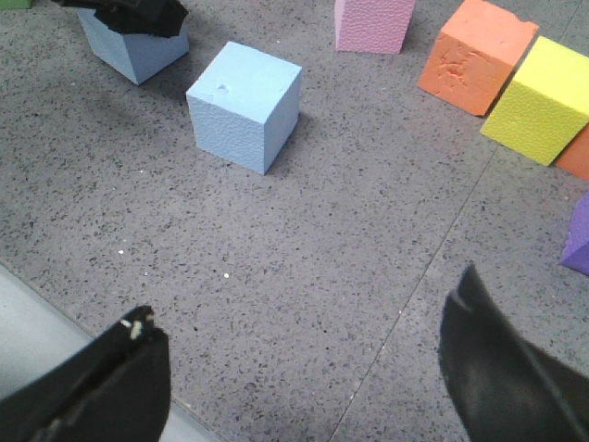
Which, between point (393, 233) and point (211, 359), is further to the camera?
point (393, 233)

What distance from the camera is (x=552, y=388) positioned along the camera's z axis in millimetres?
74

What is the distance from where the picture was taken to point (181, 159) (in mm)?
350

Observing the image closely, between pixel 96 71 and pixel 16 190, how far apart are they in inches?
4.97

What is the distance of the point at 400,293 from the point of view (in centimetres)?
30.7

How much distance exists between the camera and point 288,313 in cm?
29.5

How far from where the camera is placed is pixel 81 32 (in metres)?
0.412

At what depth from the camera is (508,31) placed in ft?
1.172

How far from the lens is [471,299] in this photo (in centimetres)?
11.2

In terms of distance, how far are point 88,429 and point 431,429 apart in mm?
235

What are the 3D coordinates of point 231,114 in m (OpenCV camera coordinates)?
(-0.042, -0.071, 0.303)

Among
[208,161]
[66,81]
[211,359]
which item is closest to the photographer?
[211,359]

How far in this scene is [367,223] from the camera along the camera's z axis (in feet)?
1.088

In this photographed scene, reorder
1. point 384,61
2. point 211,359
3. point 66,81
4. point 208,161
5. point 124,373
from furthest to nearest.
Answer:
1. point 384,61
2. point 66,81
3. point 208,161
4. point 211,359
5. point 124,373

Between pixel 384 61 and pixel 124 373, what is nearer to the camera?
pixel 124 373

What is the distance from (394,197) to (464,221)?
53mm

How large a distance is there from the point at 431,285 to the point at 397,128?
0.139 m

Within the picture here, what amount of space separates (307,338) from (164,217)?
131mm

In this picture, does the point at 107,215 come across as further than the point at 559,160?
No

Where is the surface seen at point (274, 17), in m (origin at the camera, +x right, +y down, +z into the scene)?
(-0.019, -0.198, 0.441)

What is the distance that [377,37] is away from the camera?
0.409m

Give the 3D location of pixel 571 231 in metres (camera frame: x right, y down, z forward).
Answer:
(0.199, 0.007, 0.333)

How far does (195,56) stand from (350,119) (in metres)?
0.152
